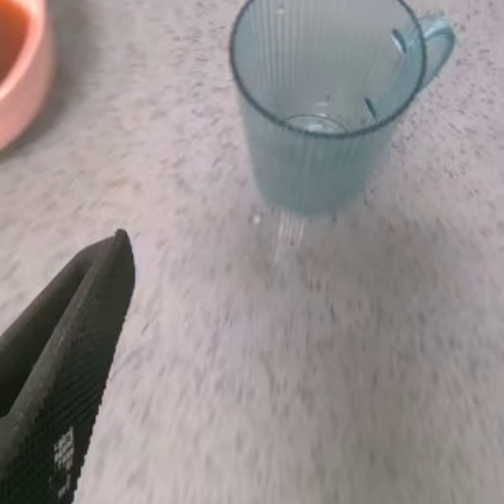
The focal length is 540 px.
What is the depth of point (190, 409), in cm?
28.8
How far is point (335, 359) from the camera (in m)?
0.30
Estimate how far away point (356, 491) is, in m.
0.28
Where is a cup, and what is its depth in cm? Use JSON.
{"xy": [323, 114], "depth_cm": 32.2}
